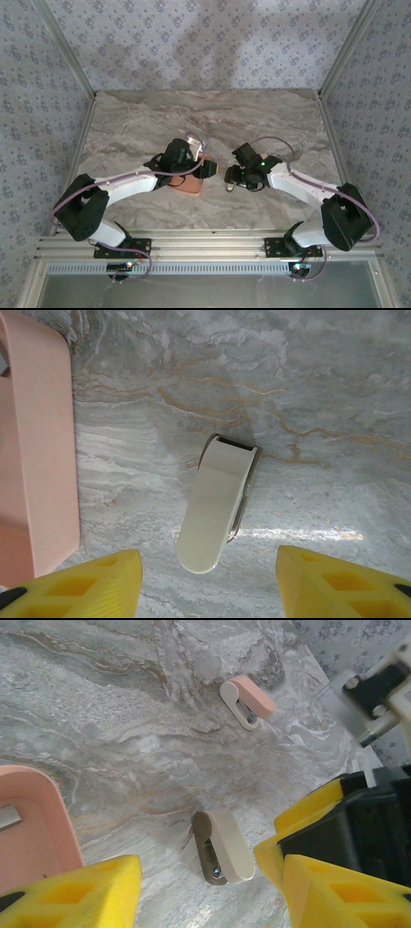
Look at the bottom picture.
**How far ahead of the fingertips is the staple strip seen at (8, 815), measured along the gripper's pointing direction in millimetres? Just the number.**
57

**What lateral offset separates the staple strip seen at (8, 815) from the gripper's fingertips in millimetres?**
left by 126

